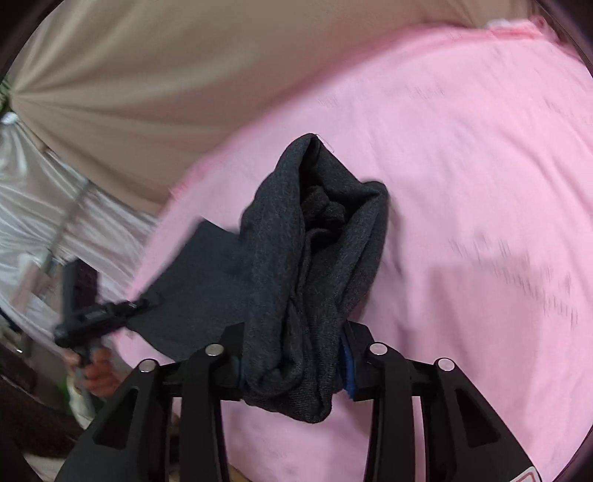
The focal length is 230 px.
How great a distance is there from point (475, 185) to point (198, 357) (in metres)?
0.199

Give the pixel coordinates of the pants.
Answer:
(315, 260)

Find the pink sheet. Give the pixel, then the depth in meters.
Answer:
[482,185], 0.127 meters

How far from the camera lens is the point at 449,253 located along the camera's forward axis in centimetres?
12.8

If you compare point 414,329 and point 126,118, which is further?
point 126,118

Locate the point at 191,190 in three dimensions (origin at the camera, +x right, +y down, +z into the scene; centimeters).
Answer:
(-43.5, -23.9, 81.2)

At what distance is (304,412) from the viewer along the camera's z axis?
6.9 centimetres

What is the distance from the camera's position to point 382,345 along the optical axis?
0.078m

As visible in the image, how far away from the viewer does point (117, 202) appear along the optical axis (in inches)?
34.53

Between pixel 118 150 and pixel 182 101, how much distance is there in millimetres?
382

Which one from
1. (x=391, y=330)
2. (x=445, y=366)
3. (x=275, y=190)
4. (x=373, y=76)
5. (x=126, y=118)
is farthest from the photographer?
(x=126, y=118)

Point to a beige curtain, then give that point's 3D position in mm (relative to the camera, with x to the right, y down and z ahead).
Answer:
(167,74), at (-342, -449, 379)

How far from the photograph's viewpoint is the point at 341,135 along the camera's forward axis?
0.279 m

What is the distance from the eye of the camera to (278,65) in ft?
1.391

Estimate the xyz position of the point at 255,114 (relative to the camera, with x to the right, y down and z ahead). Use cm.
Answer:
(-13.8, -41.4, 60.1)

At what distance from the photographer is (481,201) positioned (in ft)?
0.408

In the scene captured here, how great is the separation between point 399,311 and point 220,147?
0.804m

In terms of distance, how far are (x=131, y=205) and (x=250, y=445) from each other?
3.916ft

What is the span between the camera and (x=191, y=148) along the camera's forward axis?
71.5 centimetres

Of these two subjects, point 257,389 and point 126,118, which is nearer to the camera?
point 257,389
